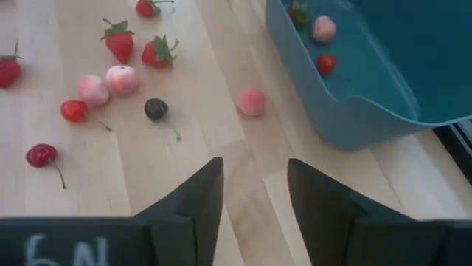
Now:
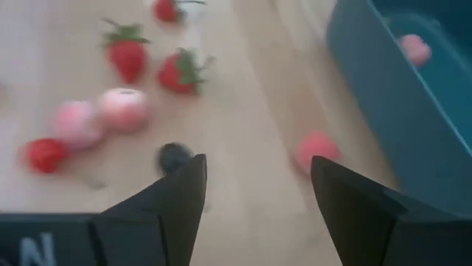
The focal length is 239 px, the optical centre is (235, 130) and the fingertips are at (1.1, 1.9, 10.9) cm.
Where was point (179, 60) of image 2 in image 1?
[155, 44]
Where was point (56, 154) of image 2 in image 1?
[81, 110]
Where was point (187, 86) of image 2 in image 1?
[163, 62]
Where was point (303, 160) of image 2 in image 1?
[242, 104]
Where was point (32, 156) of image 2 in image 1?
[66, 111]
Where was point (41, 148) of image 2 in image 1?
[70, 107]
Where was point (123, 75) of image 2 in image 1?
[118, 57]
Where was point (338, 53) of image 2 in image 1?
[271, 35]
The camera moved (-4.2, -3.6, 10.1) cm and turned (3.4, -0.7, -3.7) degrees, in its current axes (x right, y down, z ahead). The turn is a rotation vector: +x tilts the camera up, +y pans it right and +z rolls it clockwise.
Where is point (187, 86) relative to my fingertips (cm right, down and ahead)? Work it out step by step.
Same point in image 1: (163, 62)
Lens distortion: small, but the point shifts too little to triangulate reliably
Depth by eye ~ 20.2 cm
Right of the camera = (x - centre x) * depth / focal length = (187 - 235) * 20.2 / 239 = -4.1 cm
Down from the camera = (y - centre y) * depth / focal length = (86 - 130) * 20.2 / 239 = -3.7 cm
From the fingertips = (right, down, depth) - fingertips = (-4.1, -3.7, 20.2) - (1.1, 1.9, 10.9) = (-5.2, -5.6, 9.3) cm
Between the fingers? no
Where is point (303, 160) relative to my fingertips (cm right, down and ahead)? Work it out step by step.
Same point in image 1: (242, 104)
Lens distortion: small
Without the rotation = (242, 104) rotated by (-3.4, 0.7, 3.7) degrees = (246, 119)
Shift in x = 246 - 303 = -57 px
Pixels from centre = 246 - 235 = 11 px
Depth = (focal length * move right - pixels from centre * move ahead) / shift = (239 * (-4.2) - 11 * 10.1) / (-57) = (-1003.8 - 111.1) / (-57) = -1114.9 / (-57) = 19.6 cm
Right of the camera = (x - centre x) * depth / focal length = (303 - 235) * 19.6 / 239 = 5.6 cm
Down from the camera = (y - centre y) * depth / focal length = (160 - 130) * 19.6 / 239 = 2.5 cm
From the fingertips = (right, down, depth) - fingertips = (5.6, 2.5, 19.6) - (1.1, 1.9, 10.9) = (4.5, 0.6, 8.7) cm
Between the fingers? no
